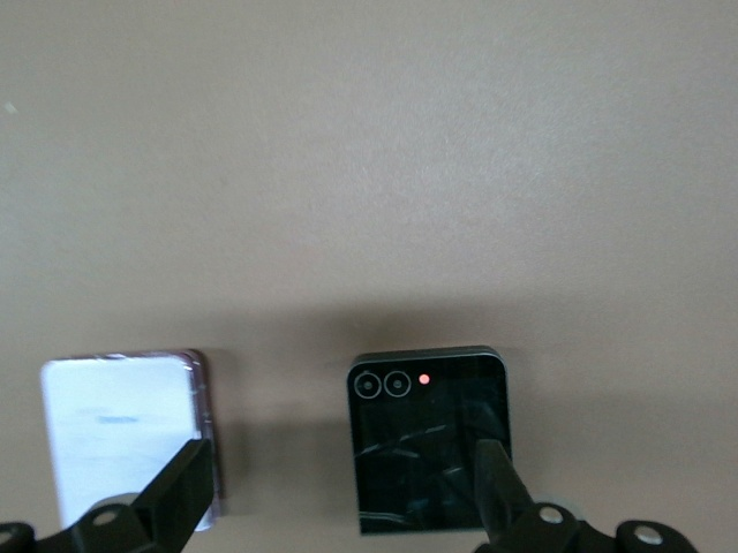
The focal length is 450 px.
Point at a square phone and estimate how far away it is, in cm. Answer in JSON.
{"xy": [123, 411], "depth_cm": 20.7}
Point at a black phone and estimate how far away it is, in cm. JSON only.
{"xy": [421, 403], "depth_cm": 20.0}
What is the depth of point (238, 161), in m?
0.210
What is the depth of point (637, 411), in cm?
20.6
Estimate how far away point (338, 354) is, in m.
0.215
